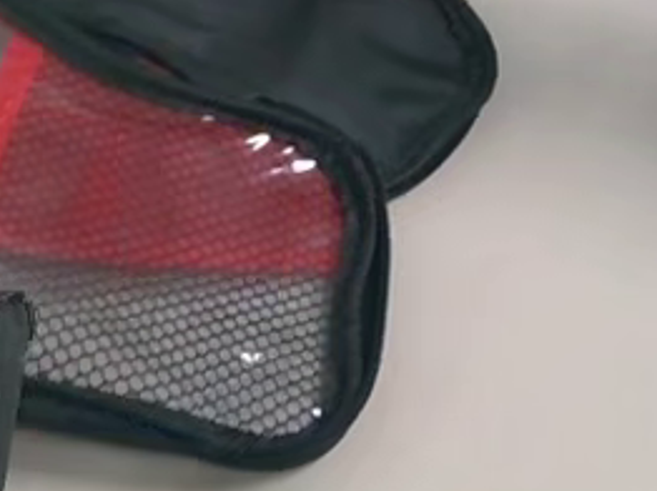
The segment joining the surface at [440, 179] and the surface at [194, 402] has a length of 12.3 cm.
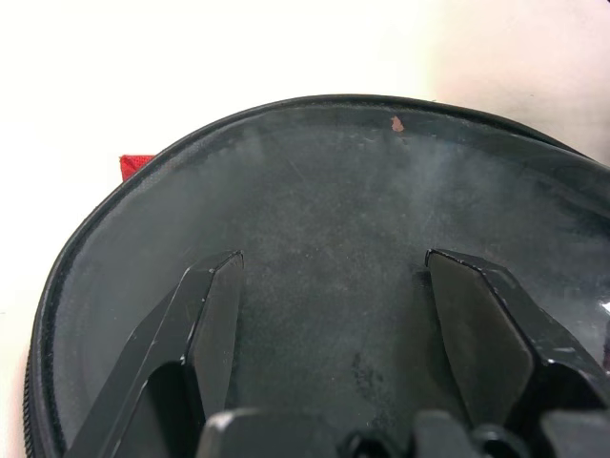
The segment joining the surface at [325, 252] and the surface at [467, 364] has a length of 5.1 cm.
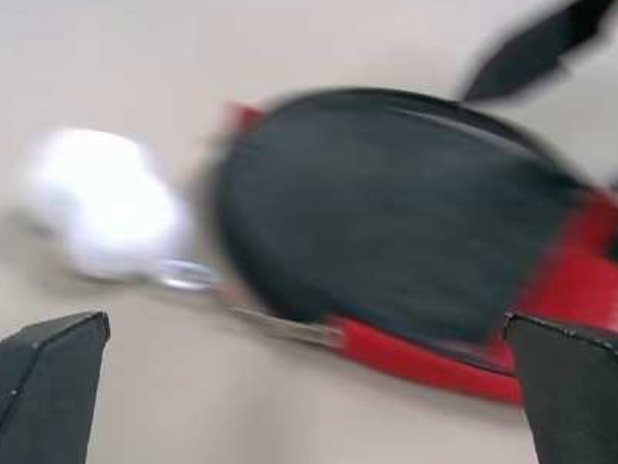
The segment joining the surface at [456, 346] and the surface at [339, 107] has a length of 16.8 cm.
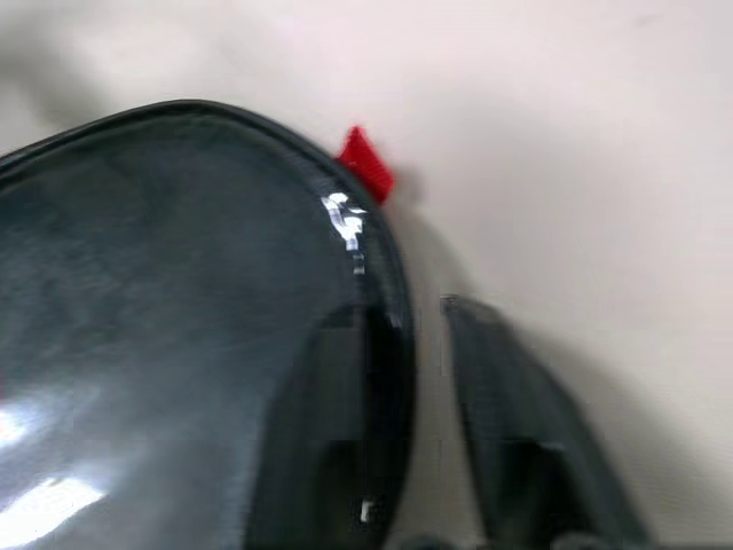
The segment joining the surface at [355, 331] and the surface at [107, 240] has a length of 9.1 cm.
